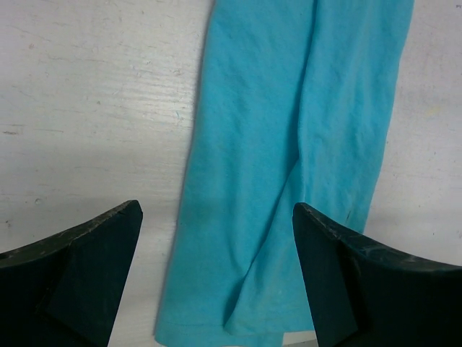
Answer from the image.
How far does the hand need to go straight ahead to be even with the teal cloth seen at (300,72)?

12.8 centimeters

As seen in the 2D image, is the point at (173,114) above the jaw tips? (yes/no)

yes

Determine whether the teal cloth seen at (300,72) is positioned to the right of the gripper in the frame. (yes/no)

yes

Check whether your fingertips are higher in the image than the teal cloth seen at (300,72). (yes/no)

no

